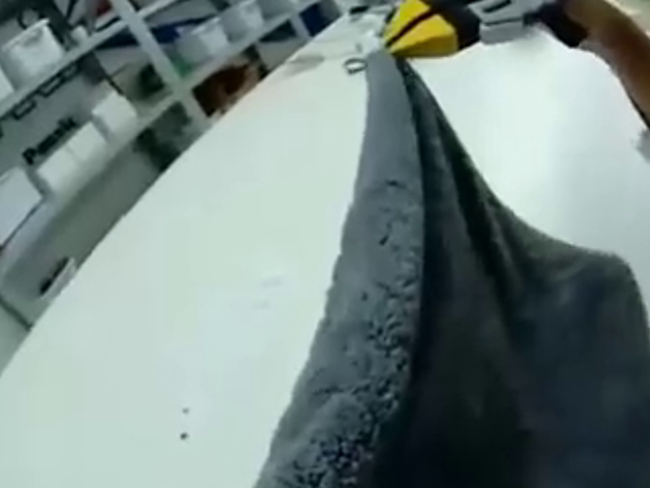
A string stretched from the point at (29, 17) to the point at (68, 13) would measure 0.29 m.
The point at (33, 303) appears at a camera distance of 1.89 m.
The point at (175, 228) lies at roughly 0.80 m from the camera.
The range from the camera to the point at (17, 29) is 2.00 m.
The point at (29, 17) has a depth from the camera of 2.05 m.
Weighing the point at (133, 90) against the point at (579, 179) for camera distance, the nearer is the point at (579, 179).
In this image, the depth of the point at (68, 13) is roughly 2.29 m.
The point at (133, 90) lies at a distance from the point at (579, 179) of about 2.99 m.
